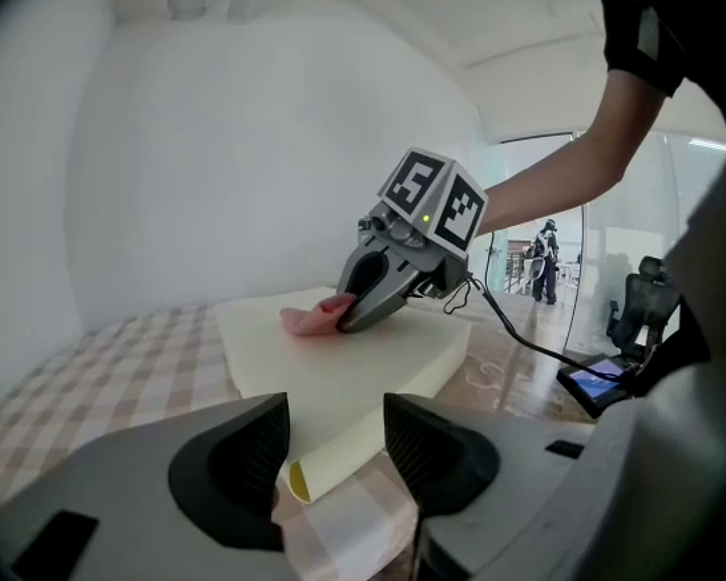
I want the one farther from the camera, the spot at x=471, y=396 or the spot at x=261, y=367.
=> spot at x=471, y=396
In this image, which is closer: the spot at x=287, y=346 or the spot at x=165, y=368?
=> spot at x=287, y=346
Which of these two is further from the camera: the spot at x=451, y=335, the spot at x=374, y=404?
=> spot at x=451, y=335
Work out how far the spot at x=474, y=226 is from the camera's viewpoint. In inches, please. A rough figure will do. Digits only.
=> 7
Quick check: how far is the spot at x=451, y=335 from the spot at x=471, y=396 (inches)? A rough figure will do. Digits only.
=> 3
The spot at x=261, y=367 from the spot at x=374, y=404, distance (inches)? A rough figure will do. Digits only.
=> 3
